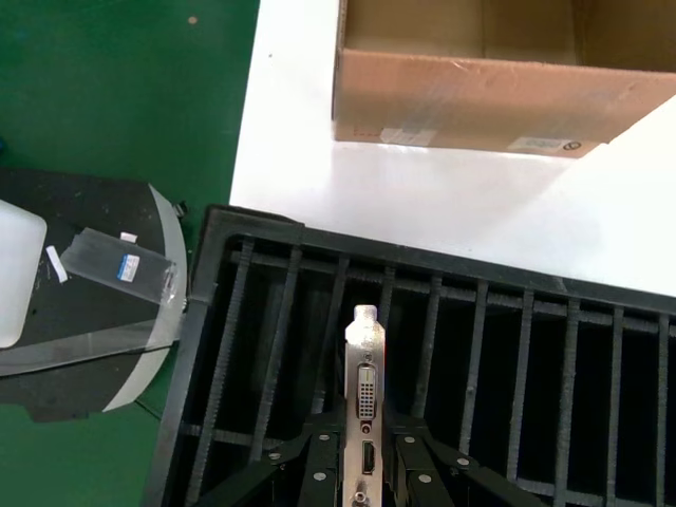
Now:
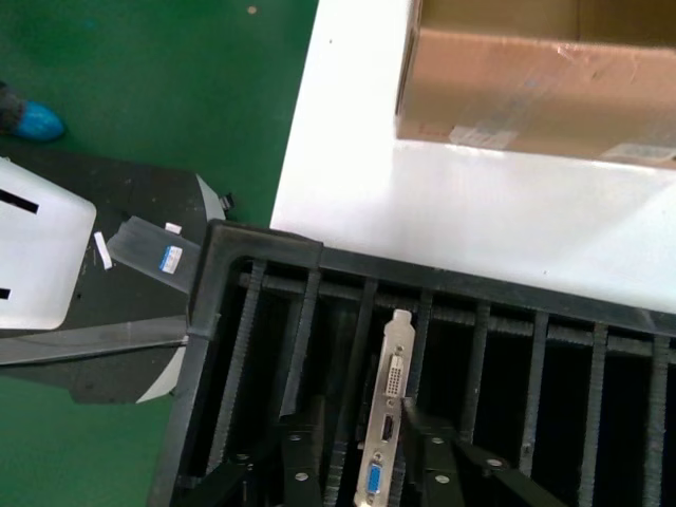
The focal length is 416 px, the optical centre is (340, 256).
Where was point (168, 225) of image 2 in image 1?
[123, 235]
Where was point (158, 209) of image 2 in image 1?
[112, 220]
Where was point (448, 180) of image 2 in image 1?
[382, 174]
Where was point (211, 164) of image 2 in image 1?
[162, 172]
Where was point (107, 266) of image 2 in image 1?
[62, 279]
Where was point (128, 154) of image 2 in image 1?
[74, 167]
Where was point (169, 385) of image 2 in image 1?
[135, 392]
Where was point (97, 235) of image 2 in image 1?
[50, 249]
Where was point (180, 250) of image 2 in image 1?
[137, 258]
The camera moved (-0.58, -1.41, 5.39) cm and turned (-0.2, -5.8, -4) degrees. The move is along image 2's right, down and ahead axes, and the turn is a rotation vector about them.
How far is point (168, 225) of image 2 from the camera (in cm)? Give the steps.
Same point in image 1: (123, 235)
Lens distortion: small
Corrected for the turn = (123, 235) rotated by (0.2, 5.8, 4) degrees = (176, 222)
Disparity in x = 176 − 168 = 8 px, too small to triangulate
Estimated depth ≈ 89.2 cm
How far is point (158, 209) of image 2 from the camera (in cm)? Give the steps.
Same point in image 1: (112, 220)
Lens distortion: small
Corrected for the turn = (112, 220) rotated by (0.2, 5.8, 4) degrees = (167, 207)
Disparity in x = 167 − 158 = 9 px, too small to triangulate
Estimated depth ≈ 90.0 cm
